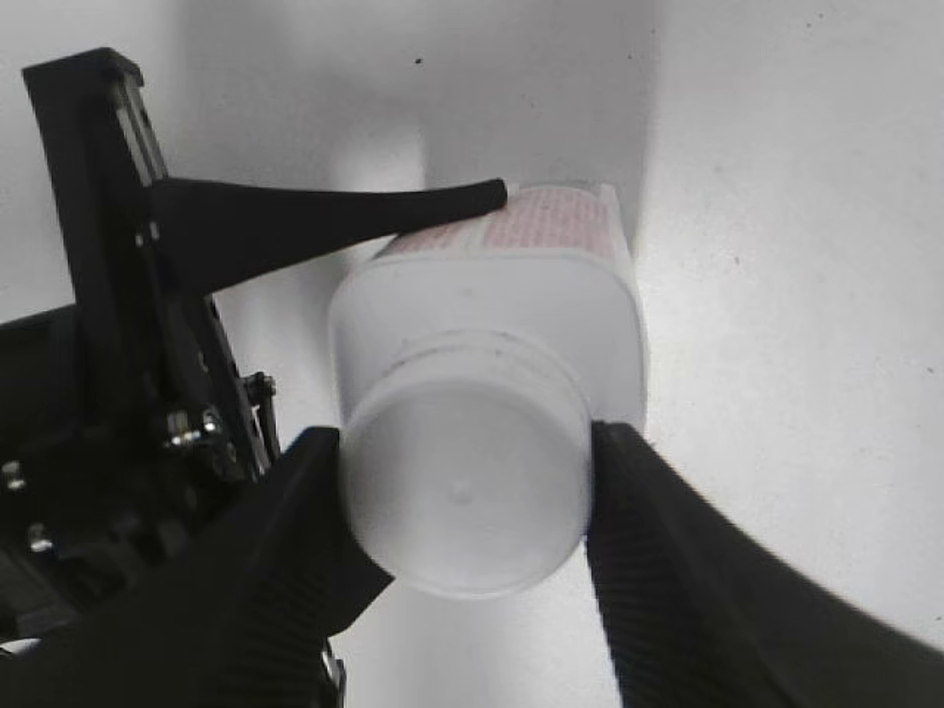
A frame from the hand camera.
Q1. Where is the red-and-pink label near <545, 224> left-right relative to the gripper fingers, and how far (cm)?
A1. right 1.5 centimetres

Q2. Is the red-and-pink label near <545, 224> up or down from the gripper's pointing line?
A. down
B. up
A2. B

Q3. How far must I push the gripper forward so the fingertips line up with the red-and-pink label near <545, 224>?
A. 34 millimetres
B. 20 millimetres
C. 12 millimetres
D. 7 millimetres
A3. A

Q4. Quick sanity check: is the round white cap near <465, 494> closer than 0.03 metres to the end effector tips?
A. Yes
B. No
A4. A

